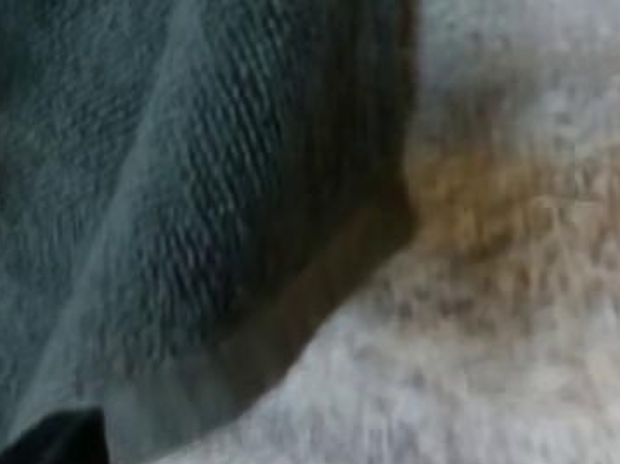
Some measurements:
- please estimate depth for pixel x=338, y=128
Tell me briefly.
- Depth: 146 millimetres.
- Pixel x=108, y=101 is how far from the camera? Answer in a sentence.
- Pixel x=108, y=101 sits about 170 millimetres away.
- Give the depth of pixel x=510, y=288 relative to the camera. Answer in a sentence.
- That's 205 millimetres.
- If I'm looking through this camera, how far away is pixel x=598, y=51? Answer in a sentence.
- It's about 191 millimetres away.
- closer one? pixel x=558, y=71 / pixel x=331, y=451
Answer in a sentence.
- That's pixel x=558, y=71.
- Pixel x=108, y=101 to pixel x=331, y=451, how far? Tell me briefly.
- approx 96 millimetres
